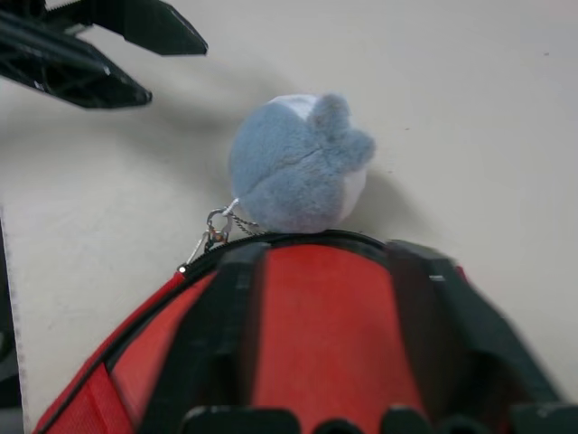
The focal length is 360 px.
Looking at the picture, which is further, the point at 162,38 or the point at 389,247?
the point at 162,38

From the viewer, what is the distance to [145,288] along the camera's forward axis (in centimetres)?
20.6

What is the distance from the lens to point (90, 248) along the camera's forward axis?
22.3 cm

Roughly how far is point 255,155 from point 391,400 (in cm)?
12.3

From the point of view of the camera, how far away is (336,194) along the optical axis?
0.17 metres

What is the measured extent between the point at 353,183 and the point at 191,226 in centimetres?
11.4

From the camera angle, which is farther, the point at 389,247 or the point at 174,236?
the point at 174,236

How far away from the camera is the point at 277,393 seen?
0.15m

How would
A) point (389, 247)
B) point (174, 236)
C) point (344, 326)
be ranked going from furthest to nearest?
point (174, 236) > point (344, 326) > point (389, 247)

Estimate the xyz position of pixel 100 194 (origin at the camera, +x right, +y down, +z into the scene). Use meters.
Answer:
(-0.128, -0.015, 0.247)

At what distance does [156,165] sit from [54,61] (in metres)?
0.12

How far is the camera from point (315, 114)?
6.25 inches

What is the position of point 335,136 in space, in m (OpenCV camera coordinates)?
(0.023, -0.035, 0.159)

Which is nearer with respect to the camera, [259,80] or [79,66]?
[79,66]

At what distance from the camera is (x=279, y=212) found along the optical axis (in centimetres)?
17.3

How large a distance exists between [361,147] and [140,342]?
13.6 cm

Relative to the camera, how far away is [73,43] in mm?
137

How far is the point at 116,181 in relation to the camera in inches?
10.00

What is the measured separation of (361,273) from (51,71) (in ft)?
0.53

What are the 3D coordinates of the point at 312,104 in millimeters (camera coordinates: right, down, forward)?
(13, -53, 168)

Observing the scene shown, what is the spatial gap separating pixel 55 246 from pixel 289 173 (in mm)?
163

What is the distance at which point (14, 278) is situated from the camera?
20.9 cm

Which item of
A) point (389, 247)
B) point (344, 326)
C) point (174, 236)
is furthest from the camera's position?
point (174, 236)
